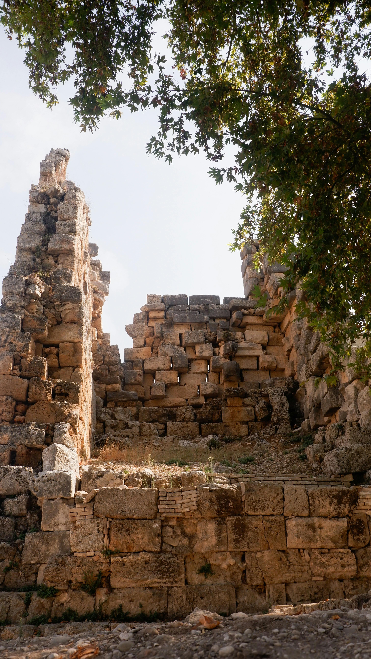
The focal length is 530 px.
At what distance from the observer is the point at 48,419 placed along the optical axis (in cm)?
860

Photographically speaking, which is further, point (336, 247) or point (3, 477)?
point (3, 477)

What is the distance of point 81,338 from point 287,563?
5084mm

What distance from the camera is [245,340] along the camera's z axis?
14289mm

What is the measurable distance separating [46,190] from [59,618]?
8.35m

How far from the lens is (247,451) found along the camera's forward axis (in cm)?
1098

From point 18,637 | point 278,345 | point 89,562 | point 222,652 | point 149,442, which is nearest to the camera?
point 222,652

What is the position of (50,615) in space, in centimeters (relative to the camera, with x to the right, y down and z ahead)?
(-157, 333, 621)

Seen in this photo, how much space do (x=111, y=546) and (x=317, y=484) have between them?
10.7ft

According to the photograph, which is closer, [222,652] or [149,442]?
[222,652]

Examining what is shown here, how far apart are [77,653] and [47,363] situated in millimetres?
5461

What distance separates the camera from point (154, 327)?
1447 centimetres

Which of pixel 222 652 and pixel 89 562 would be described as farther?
pixel 89 562

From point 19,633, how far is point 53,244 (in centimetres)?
692

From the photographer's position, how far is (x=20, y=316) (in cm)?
930

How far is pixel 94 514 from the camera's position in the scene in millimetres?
6816

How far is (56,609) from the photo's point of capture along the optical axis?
20.5ft

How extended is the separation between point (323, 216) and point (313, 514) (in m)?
3.77

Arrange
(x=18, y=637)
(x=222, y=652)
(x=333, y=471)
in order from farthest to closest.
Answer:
(x=333, y=471) → (x=18, y=637) → (x=222, y=652)

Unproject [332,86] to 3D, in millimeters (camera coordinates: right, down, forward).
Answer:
(1738, -2885, 6336)

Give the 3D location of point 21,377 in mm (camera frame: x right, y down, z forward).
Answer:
(-2726, 793, 8891)

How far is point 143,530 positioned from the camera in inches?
264

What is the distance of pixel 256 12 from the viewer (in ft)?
19.3
